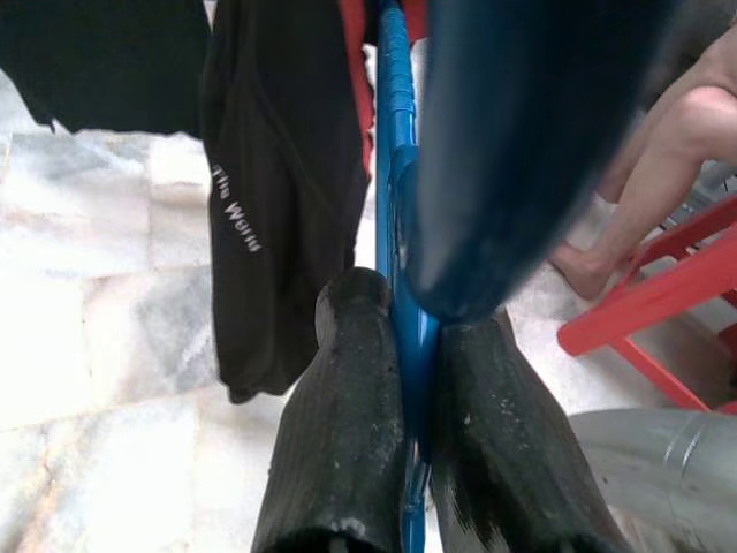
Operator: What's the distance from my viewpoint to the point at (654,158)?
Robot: 839 millimeters
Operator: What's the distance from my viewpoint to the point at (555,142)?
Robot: 62 millimeters
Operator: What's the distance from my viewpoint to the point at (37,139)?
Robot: 974 millimeters
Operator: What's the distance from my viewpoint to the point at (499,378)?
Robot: 68 millimeters
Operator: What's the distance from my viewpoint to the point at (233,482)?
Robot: 762 millimeters
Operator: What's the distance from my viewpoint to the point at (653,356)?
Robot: 1052 millimeters
